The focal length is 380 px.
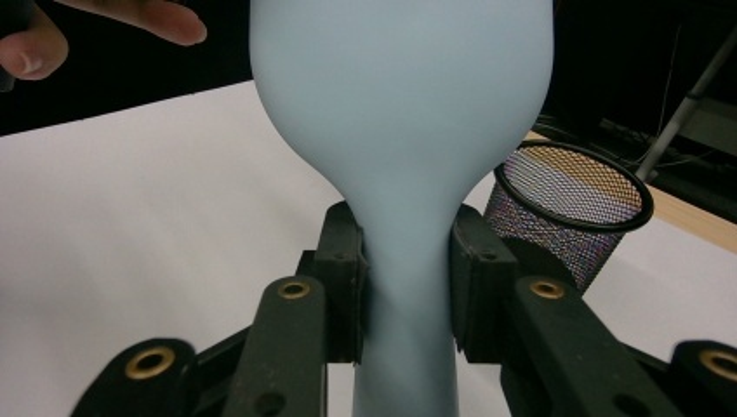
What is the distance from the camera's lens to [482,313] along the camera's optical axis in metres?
0.077

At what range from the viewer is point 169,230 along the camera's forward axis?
0.997 ft

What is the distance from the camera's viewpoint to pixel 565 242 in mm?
205

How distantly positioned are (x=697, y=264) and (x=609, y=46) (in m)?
1.389

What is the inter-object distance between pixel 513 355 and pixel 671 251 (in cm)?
34.3

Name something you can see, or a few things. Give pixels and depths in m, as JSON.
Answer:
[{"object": "cup", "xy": [567, 204], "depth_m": 0.265}]

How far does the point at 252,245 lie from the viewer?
0.976 feet

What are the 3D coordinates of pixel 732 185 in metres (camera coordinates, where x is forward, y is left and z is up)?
(1.574, -1.529, 0.094)

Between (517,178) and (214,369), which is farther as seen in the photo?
(517,178)

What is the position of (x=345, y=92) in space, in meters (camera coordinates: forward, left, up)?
(0.079, 0.005, 0.024)

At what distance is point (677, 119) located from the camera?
1322 mm

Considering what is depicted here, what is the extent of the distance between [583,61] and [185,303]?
1684 millimetres

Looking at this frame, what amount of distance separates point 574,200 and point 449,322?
210 millimetres

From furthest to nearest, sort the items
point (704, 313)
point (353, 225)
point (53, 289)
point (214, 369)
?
1. point (704, 313)
2. point (53, 289)
3. point (353, 225)
4. point (214, 369)

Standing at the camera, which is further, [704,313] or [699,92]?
[699,92]

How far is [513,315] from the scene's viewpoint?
71 millimetres

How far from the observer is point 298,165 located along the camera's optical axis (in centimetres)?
38.3

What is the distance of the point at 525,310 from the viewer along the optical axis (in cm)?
6.6
